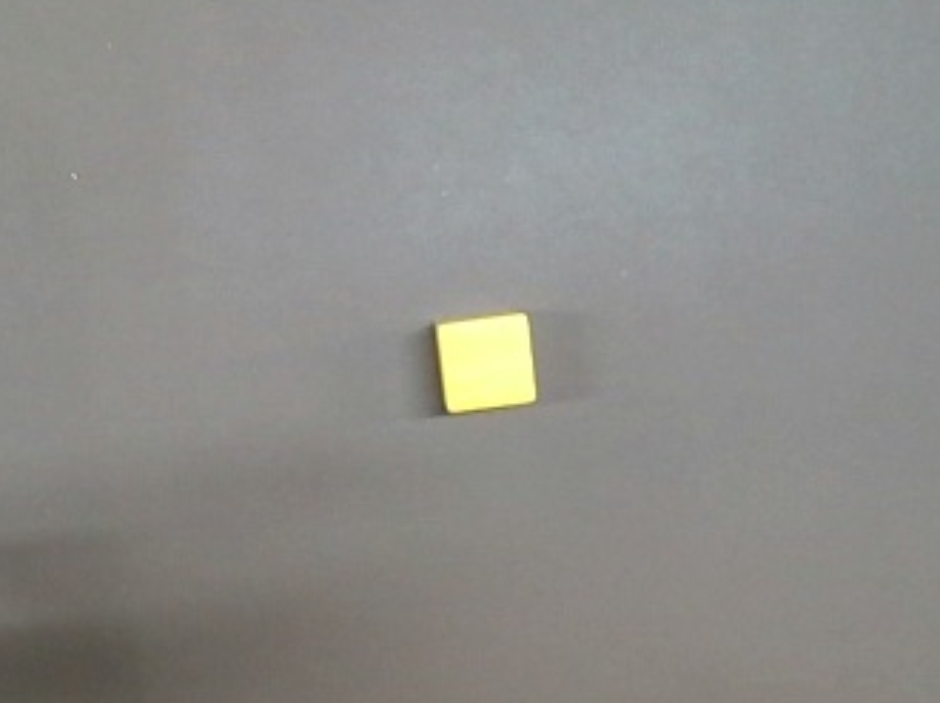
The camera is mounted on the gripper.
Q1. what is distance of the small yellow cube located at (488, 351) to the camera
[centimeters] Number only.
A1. 63.0

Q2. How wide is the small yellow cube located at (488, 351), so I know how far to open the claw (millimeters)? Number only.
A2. 50

